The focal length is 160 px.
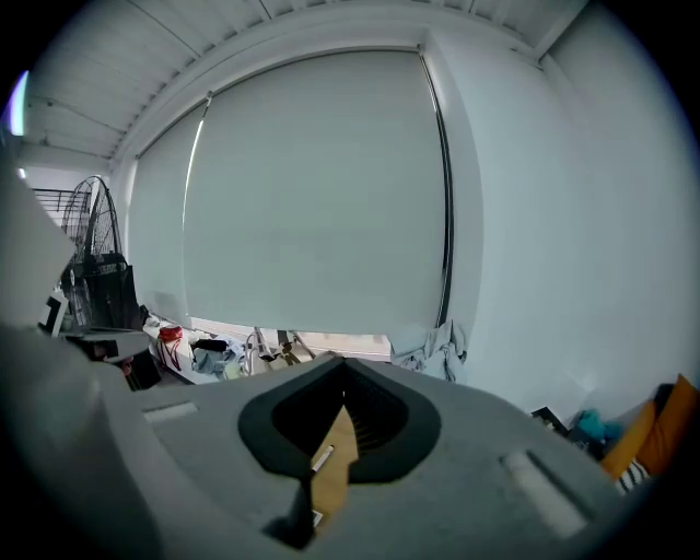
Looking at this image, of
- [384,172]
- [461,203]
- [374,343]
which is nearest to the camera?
[461,203]

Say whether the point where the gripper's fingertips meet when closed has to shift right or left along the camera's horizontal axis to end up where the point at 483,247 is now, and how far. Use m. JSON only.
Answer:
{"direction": "right", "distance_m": 0.503}

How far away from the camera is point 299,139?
28.89 inches

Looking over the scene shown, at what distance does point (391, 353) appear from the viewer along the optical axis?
66.4 centimetres

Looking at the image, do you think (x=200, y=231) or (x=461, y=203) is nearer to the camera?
(x=461, y=203)

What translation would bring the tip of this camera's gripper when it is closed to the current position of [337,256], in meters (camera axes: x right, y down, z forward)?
(-0.042, -0.152, 0.710)

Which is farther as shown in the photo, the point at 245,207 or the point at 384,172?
the point at 245,207

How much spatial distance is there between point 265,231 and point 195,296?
2.488 ft

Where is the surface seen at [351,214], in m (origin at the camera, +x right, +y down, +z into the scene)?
(0.022, -0.302, 0.780)

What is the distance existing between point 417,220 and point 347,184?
1.281 feet

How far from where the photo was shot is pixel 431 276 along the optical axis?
0.798 meters

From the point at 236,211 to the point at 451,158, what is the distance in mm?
1211

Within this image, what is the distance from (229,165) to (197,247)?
0.579 m

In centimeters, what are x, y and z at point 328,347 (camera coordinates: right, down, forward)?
(-12.7, 48.8, 107.8)

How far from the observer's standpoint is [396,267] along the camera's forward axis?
804 millimetres

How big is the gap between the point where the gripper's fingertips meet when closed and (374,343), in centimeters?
105.6

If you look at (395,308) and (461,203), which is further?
(395,308)

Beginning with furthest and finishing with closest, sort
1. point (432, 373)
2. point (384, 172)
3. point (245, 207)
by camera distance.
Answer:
point (245, 207)
point (384, 172)
point (432, 373)

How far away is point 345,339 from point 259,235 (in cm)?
84.6

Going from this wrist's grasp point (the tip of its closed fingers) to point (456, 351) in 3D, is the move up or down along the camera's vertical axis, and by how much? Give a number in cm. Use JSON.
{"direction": "down", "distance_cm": 24.8}

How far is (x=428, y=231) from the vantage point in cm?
76.2

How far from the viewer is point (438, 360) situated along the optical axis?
0.523 m

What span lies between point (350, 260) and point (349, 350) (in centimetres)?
62.1

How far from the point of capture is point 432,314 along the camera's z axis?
0.831 m

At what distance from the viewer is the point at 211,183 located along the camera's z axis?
32.07 inches

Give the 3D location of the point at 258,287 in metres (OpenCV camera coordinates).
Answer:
(-0.504, 0.061, 0.873)

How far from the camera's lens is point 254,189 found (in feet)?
2.615
